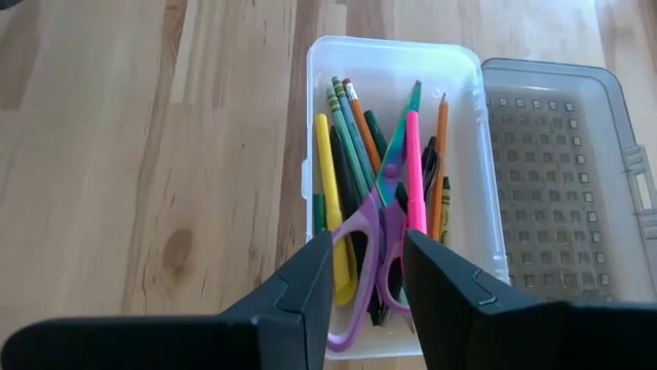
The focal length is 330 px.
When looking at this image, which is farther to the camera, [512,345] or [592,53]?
[592,53]

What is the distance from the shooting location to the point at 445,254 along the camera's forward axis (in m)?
0.083

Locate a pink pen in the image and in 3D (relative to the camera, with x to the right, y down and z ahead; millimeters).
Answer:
(416, 165), at (57, -13, 231)

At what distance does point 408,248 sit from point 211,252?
171 millimetres

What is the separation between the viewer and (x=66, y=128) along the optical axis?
231 mm

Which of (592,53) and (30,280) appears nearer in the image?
(30,280)

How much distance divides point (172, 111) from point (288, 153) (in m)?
0.091

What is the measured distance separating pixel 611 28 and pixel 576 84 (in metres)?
0.115

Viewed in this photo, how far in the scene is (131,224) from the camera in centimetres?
22.1

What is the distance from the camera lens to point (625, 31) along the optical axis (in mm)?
351

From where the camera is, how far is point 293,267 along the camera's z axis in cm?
7.6

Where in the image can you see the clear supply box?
(390, 46)

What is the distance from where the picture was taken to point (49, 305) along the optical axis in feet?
0.661

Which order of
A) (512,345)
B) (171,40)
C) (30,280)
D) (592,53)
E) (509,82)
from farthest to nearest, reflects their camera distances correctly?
(592,53)
(509,82)
(171,40)
(30,280)
(512,345)

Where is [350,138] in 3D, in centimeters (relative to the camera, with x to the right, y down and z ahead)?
(1.2, -3.5, 25.3)

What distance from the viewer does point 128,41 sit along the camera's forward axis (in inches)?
10.08

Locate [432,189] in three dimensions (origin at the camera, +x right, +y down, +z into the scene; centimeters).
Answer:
(7.6, 0.3, 25.6)

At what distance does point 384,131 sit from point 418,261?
194 mm

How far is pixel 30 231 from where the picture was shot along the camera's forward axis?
8.28 inches
